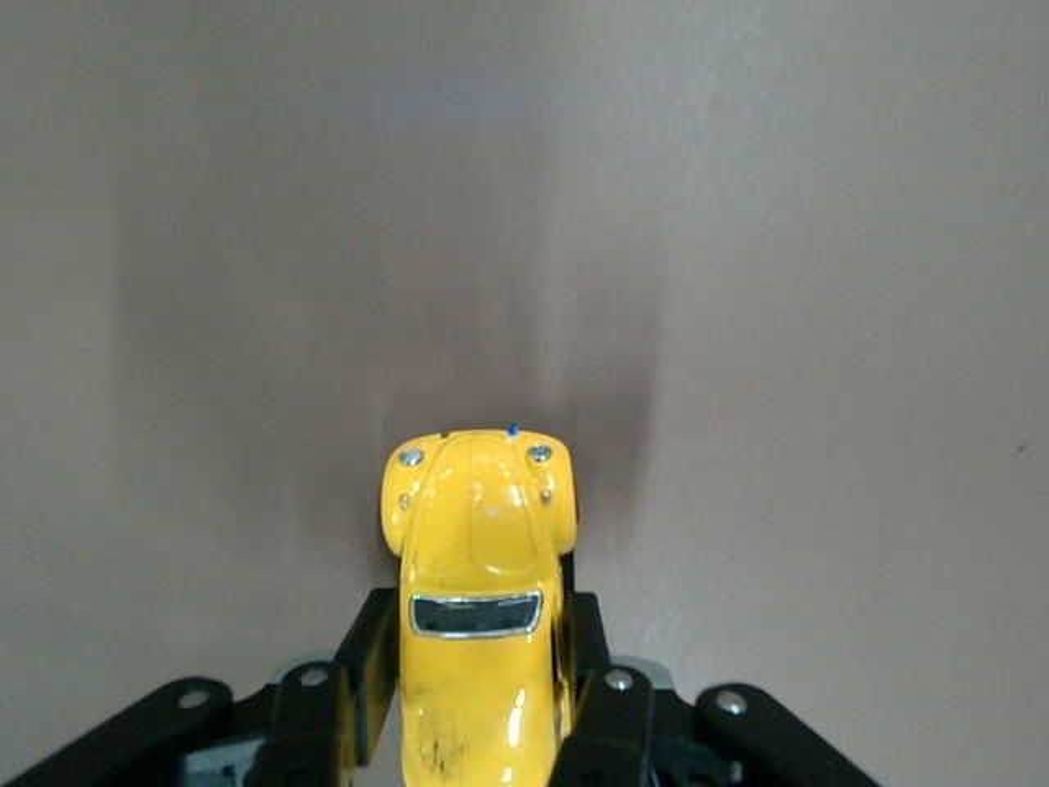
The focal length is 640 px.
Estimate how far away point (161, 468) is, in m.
0.167
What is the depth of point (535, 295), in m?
0.163
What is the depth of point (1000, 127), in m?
0.160
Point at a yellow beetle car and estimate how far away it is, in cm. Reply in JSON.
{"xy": [479, 504], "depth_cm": 14.3}
